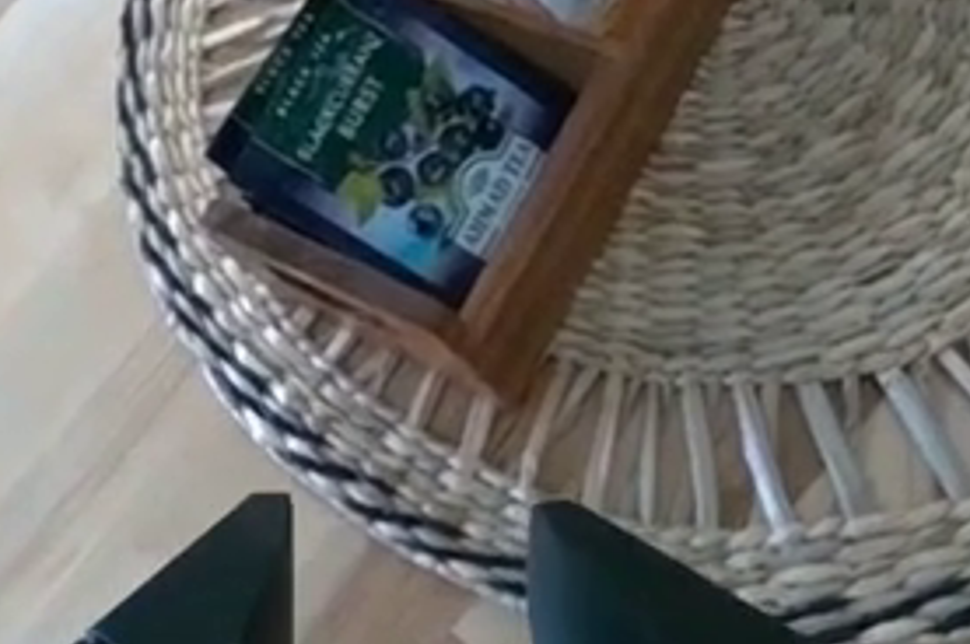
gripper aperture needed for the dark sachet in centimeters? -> 7cm
